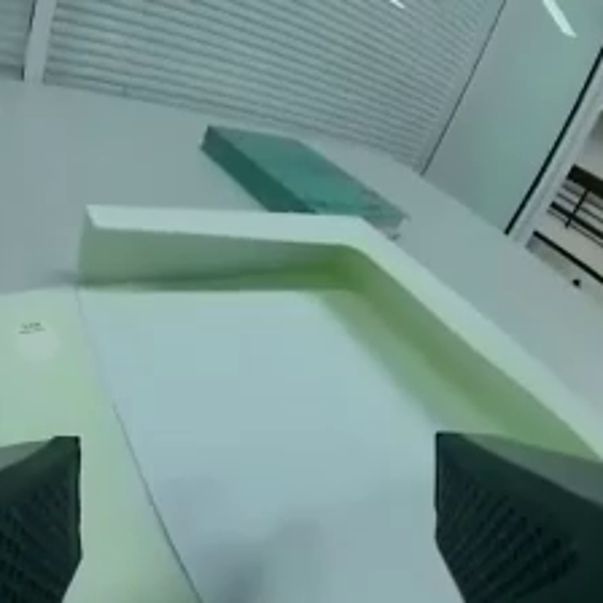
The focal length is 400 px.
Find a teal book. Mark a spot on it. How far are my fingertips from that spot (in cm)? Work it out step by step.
Where the fingertips would meet: at (309, 431), depth ≈ 11.0 cm
Teal book: at (297, 176), depth ≈ 46.4 cm
Ahead = object depth − fingertip depth = 46.4 − 11.0 = 35.4 cm
Right of the fingertips ≈ 1.0 cm
Down from the fingertips ≈ -13.3 cm
Total distance = √(ahead² + right² + down²) = √(35.4² + 1.0² + (-13.3)²) = 37.8 cm
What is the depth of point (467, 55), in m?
1.01
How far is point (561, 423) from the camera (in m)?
0.18
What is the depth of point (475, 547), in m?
0.07
